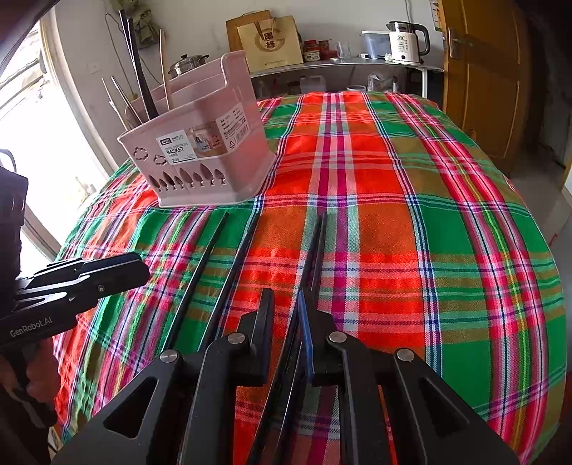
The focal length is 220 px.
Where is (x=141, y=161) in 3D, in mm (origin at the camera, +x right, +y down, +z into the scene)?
(-159, -88, 197)

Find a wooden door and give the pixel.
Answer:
(483,79)

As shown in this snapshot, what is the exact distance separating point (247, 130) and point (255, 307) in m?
0.161

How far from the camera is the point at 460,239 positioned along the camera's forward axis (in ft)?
0.420

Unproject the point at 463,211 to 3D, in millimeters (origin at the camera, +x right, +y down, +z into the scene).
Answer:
(155, -25, 142)

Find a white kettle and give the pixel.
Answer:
(408, 41)

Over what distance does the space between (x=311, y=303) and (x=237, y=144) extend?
0.148 metres

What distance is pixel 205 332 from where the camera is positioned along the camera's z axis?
0.438ft

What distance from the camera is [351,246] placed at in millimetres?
150

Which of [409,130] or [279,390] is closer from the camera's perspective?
[279,390]

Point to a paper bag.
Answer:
(272, 39)

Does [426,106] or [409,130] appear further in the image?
[426,106]

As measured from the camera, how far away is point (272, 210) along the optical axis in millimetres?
192

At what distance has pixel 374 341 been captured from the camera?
0.108m

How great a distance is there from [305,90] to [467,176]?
4.301ft

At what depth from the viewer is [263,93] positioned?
1.189 m

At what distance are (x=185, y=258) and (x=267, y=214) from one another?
0.083m

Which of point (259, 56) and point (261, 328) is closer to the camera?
point (261, 328)

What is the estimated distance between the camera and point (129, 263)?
0.401ft

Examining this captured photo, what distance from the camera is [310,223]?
17.1cm
